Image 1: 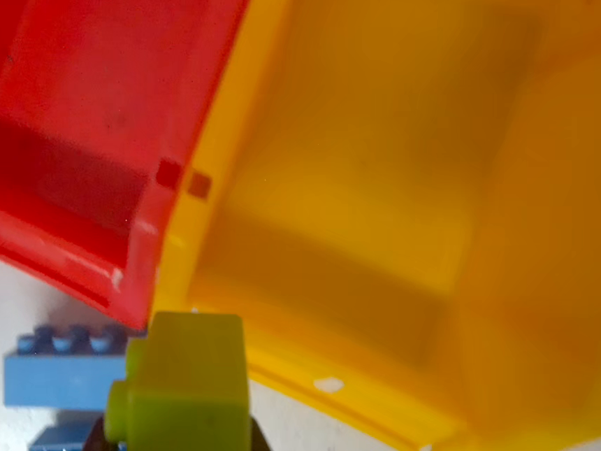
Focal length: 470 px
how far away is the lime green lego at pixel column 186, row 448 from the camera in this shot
7.5 centimeters

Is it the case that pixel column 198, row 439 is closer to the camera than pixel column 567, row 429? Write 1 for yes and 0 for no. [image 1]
1

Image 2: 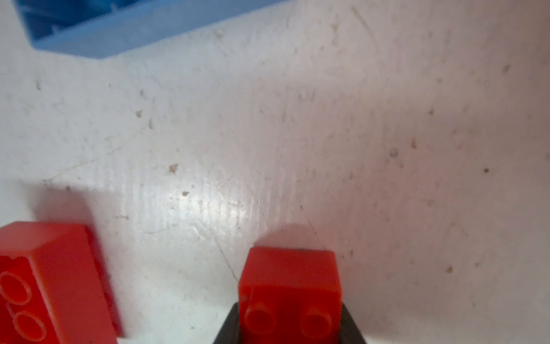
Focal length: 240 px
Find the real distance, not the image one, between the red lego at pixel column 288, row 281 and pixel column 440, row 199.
5.5 centimeters

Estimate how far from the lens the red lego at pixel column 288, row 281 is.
7.4 centimeters

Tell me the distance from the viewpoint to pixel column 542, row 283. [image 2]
7.8 centimeters

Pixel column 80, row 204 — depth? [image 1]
19.5 centimeters

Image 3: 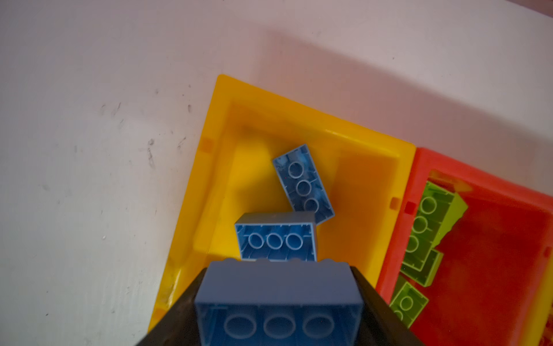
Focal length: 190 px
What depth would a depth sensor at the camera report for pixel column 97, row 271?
17.3 centimeters

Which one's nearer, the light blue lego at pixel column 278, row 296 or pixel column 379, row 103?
the light blue lego at pixel column 278, row 296

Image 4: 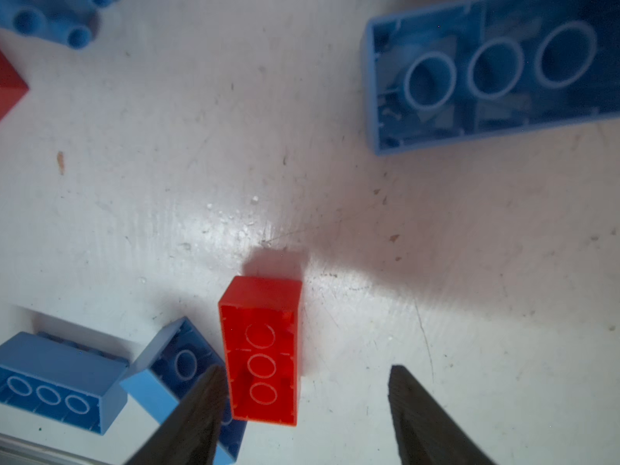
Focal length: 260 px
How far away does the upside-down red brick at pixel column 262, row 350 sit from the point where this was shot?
11.3 centimeters

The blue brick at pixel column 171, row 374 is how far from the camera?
11.9 centimeters

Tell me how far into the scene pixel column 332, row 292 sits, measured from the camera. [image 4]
12.4 centimeters

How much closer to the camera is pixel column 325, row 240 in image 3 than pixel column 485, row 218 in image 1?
4.0 centimeters

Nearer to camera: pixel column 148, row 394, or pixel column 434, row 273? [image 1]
pixel column 148, row 394

